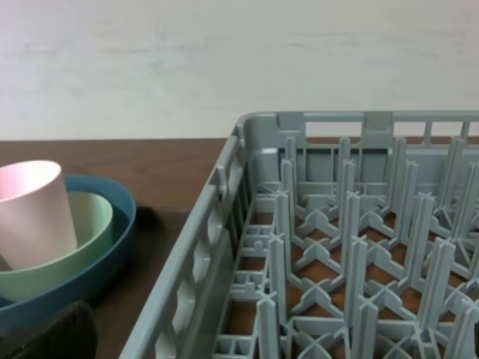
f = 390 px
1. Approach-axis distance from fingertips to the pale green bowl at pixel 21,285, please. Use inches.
Roughly 6.4 in.
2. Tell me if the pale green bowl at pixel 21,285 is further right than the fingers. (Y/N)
N.
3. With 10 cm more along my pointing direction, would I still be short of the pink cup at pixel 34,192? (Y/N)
Y.
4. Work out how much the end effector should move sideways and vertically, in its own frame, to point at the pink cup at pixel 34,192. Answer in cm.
19.2 cm to the left; 5.4 cm down.
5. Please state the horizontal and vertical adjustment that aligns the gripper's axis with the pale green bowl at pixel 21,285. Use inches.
7.7 in to the left; 4.4 in down.
